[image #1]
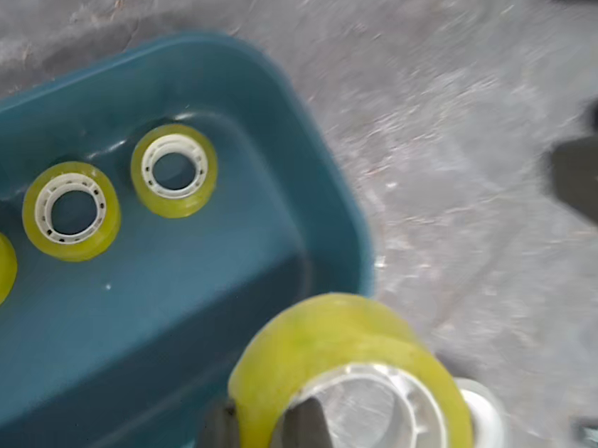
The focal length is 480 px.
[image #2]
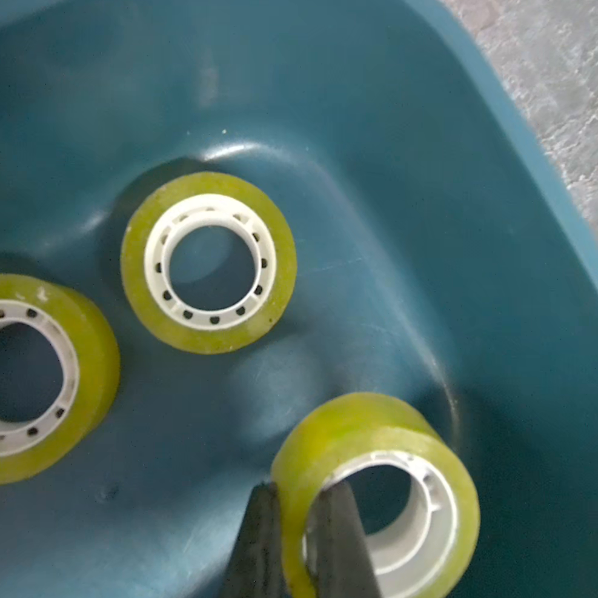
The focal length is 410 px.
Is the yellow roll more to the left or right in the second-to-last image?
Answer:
left
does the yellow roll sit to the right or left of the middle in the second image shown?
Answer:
left
